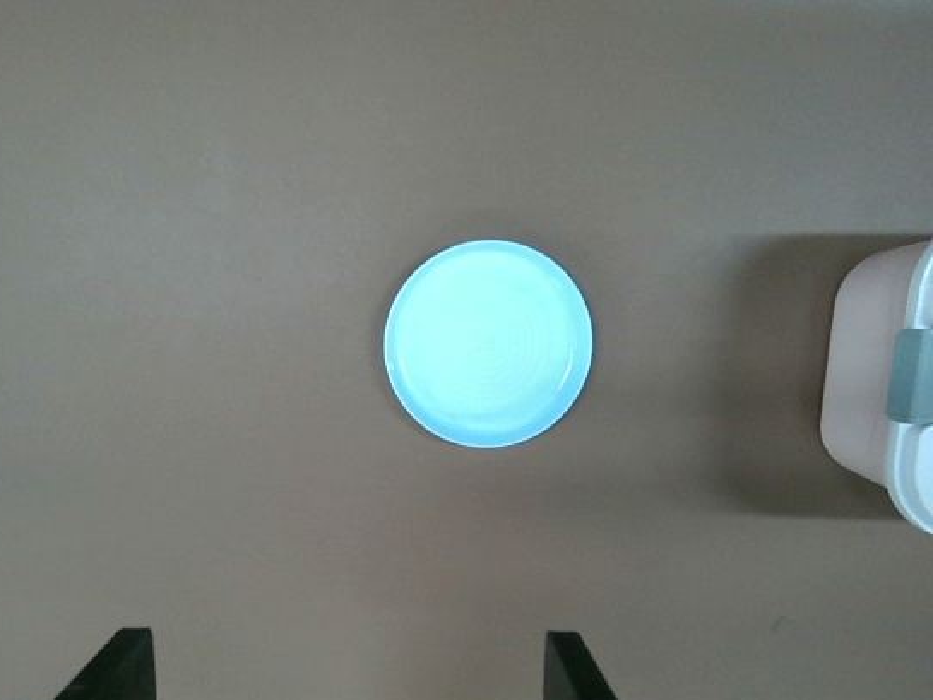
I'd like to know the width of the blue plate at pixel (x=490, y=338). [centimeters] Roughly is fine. Just about 19 centimeters.
